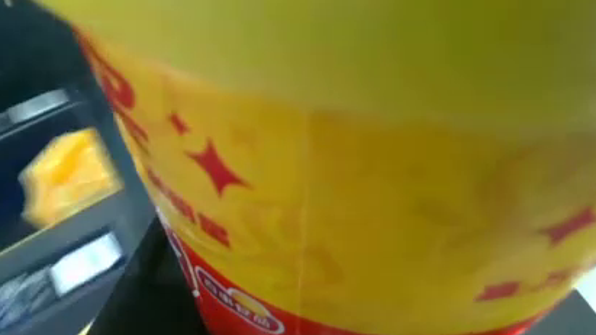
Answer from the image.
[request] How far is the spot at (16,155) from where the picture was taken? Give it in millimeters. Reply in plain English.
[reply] The distance from the camera to the spot at (16,155) is 378 mm.
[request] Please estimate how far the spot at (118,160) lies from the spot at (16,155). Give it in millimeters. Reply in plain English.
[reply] A string stretched from the spot at (118,160) to the spot at (16,155) would measure 78 mm.
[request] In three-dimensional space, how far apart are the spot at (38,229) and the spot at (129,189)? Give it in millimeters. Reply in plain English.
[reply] The distance separating the spot at (38,229) and the spot at (129,189) is roughly 77 mm.
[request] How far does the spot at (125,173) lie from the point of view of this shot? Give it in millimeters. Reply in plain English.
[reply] The depth at the spot at (125,173) is 410 mm.
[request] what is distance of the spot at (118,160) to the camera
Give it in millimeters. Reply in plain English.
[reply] Measured from the camera, the spot at (118,160) is 409 mm away.
